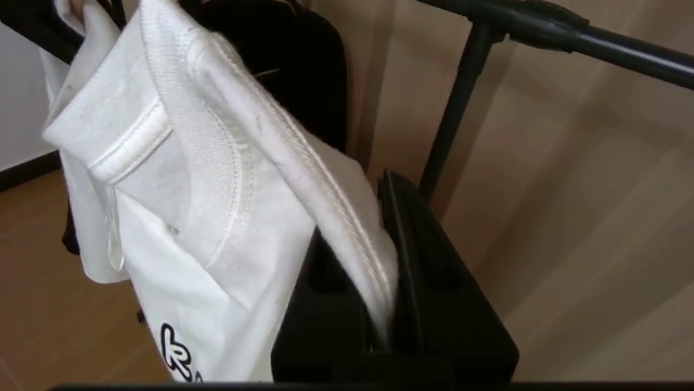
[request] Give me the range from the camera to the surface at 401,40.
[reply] 0.590 metres
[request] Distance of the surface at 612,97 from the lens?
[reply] 0.503 metres
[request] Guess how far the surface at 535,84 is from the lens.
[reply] 0.540 metres
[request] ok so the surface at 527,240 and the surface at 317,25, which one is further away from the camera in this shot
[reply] the surface at 527,240
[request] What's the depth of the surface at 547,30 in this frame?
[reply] 0.286 metres
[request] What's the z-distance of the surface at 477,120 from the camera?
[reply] 0.614 metres
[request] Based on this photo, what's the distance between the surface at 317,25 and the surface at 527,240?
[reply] 0.573 metres
